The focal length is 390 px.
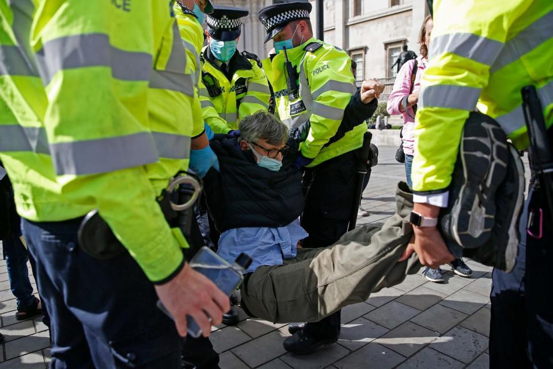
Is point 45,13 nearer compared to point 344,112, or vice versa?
point 45,13

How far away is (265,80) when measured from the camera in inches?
125

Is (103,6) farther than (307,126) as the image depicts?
No

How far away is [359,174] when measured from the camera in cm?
274

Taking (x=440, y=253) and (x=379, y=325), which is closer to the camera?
(x=440, y=253)

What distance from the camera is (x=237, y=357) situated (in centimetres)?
245

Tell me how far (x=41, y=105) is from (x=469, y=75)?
132 cm

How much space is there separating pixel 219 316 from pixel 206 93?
2.19 meters

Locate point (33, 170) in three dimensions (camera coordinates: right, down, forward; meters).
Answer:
(-0.66, -0.04, 1.07)

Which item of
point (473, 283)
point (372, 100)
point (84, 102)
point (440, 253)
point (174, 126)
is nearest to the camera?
point (84, 102)

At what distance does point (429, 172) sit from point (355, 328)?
1679 mm

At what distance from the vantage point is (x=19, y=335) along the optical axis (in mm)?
2734

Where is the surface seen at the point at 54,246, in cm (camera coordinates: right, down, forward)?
(-63, 18, 112)

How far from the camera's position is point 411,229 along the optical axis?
61.0 inches

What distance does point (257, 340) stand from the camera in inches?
103

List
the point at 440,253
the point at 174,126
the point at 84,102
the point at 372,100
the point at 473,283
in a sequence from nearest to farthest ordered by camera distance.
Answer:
the point at 84,102 < the point at 174,126 < the point at 440,253 < the point at 372,100 < the point at 473,283

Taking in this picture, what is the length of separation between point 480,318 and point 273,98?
7.88 ft

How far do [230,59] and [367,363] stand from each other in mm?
2408

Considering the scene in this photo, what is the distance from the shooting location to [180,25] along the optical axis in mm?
2244

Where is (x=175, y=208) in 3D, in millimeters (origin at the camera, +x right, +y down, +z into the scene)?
(-302, 72, 1179)

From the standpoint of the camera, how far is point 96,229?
1.01m

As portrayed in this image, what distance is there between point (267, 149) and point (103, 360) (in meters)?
1.39

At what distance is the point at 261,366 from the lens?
2.35 metres
